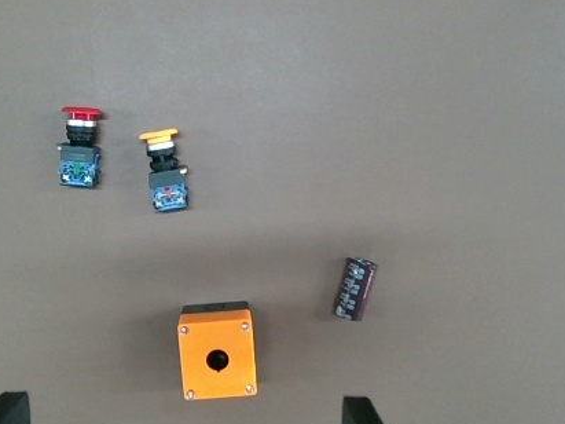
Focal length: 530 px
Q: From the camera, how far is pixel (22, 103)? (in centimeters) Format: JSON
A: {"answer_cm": 51.4}
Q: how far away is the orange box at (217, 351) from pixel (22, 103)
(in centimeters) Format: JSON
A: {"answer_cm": 31.7}
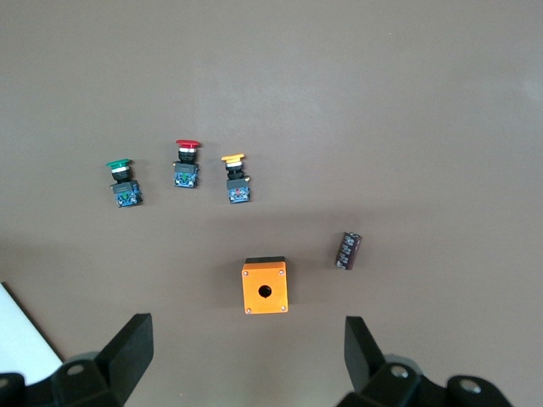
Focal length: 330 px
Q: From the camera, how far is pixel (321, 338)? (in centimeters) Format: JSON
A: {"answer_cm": 62.1}
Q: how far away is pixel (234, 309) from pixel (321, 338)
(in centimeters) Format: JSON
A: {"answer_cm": 17.5}
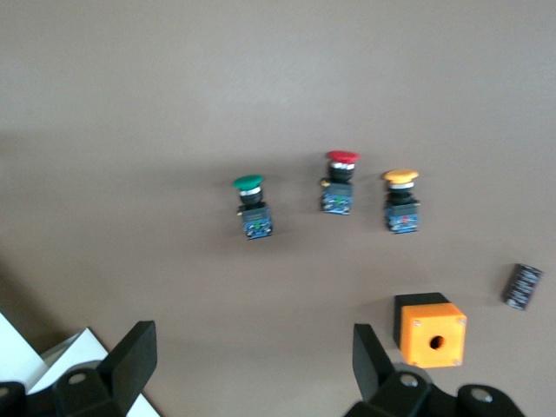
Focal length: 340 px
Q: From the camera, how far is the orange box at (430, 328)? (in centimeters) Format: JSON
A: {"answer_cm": 44.1}
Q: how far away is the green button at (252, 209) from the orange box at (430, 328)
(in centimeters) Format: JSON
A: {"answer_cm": 28.2}
